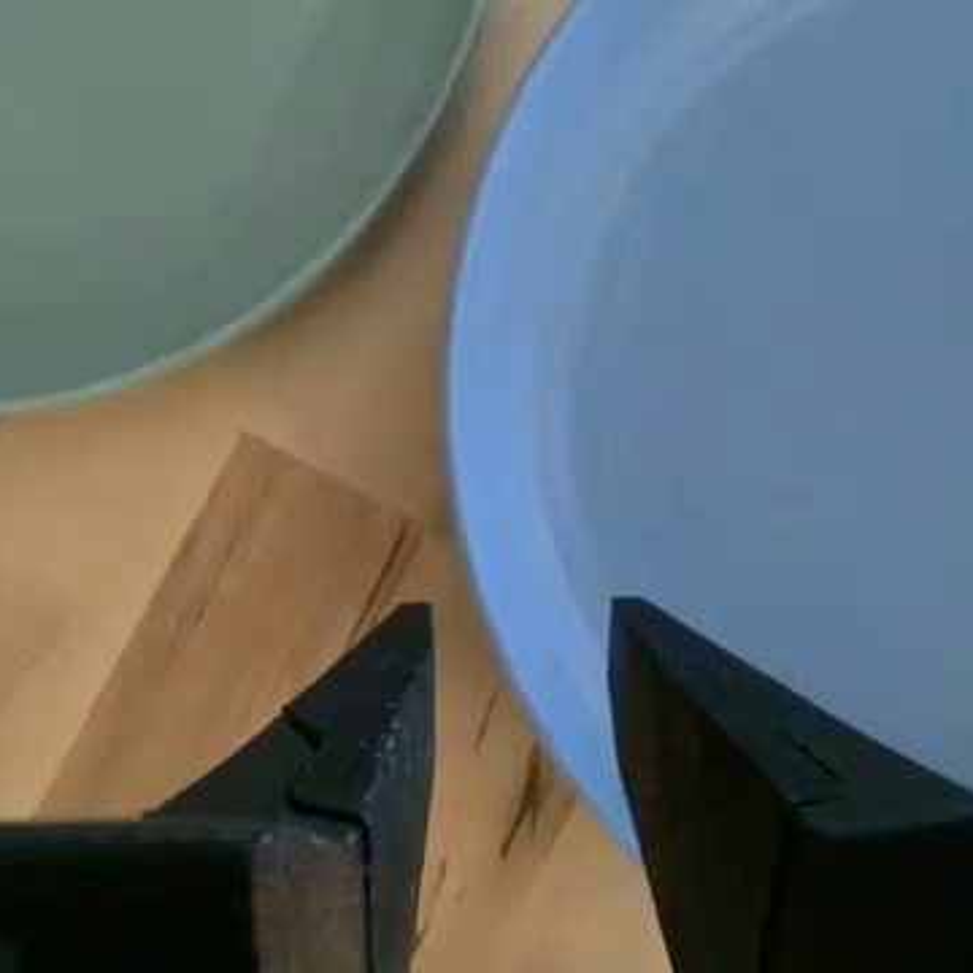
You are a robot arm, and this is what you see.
**Is the plate at x=871, y=350 within a radius of 16 cm around the gripper fingertips? Return a boolean.**
True

